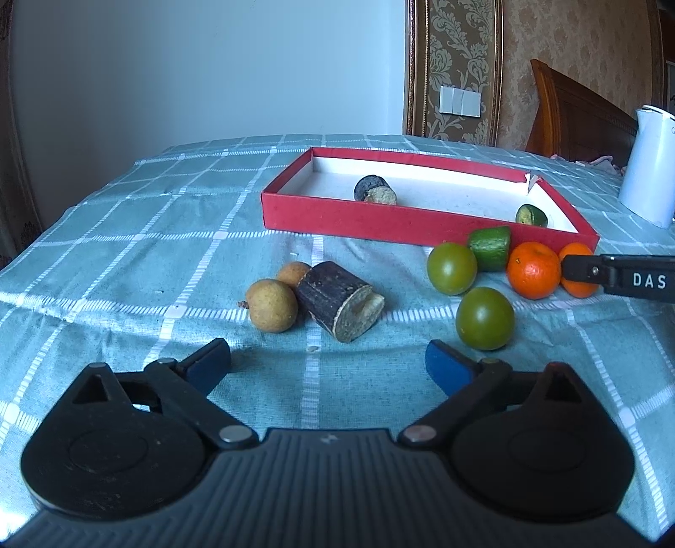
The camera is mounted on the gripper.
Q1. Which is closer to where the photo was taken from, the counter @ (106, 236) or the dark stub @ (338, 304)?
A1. The dark stub is the nearer one.

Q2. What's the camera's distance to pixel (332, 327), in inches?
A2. 6.0 inches, roughly.

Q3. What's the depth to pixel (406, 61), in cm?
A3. Pixel (406, 61) sits about 76.3 centimetres away.

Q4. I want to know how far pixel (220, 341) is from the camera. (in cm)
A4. 13.5 centimetres from the camera.

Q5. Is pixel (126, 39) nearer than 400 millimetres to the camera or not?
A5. No

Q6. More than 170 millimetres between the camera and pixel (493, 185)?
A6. Yes

